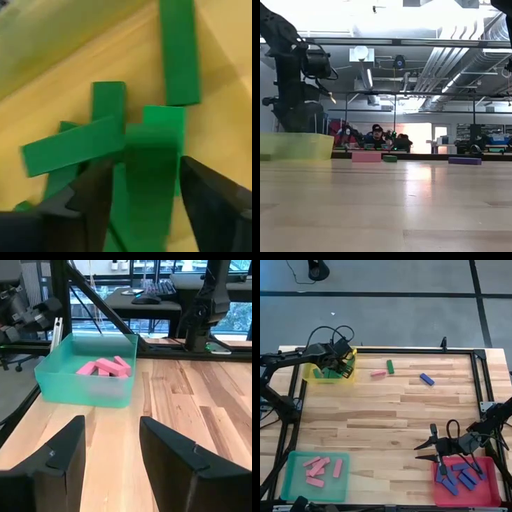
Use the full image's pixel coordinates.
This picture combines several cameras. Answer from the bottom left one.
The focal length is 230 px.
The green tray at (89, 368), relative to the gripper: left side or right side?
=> Left.
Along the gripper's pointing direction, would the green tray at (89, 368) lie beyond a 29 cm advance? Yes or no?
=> Yes.
